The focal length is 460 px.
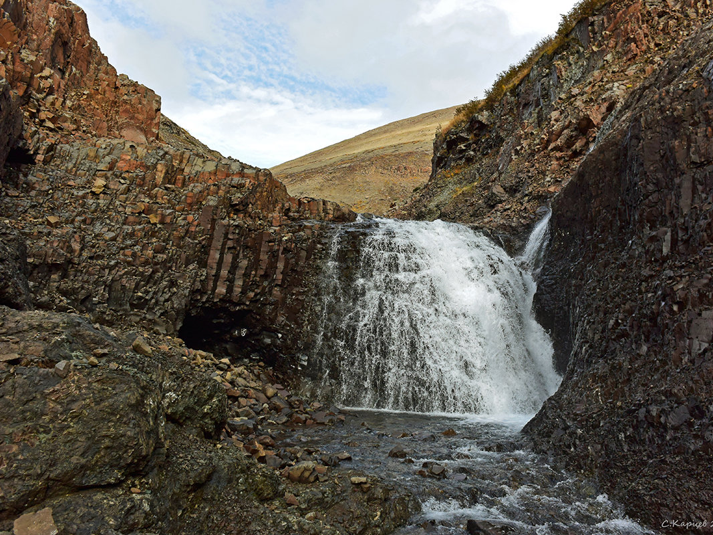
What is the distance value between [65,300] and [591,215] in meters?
13.5

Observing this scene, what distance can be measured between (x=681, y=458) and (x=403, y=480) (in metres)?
3.92

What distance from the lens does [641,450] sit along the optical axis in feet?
21.2

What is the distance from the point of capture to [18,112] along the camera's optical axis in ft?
45.6

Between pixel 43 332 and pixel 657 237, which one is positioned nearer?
pixel 43 332

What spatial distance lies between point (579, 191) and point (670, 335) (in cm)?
586

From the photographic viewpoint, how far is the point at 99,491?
377cm

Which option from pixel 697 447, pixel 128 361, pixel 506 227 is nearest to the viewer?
pixel 128 361

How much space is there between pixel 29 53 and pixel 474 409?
59.3 ft

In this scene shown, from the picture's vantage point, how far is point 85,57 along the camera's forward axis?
17397mm

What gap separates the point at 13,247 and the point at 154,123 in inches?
482

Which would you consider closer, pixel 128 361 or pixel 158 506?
pixel 158 506

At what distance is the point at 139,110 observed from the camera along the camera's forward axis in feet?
61.0

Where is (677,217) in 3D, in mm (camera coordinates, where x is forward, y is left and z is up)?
(7570, -5374, 845)

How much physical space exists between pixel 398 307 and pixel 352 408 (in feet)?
12.5

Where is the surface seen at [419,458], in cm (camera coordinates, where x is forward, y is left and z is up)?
(870, -119, -359)

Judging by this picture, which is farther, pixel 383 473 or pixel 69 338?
pixel 383 473

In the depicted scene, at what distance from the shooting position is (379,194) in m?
56.1

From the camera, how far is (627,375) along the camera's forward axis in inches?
291

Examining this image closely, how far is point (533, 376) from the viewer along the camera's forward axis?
14.6 m

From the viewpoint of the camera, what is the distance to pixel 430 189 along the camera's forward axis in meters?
33.5

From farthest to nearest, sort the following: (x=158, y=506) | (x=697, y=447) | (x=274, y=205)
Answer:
(x=274, y=205), (x=697, y=447), (x=158, y=506)

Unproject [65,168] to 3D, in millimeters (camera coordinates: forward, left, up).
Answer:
(14327, 8737, 2989)
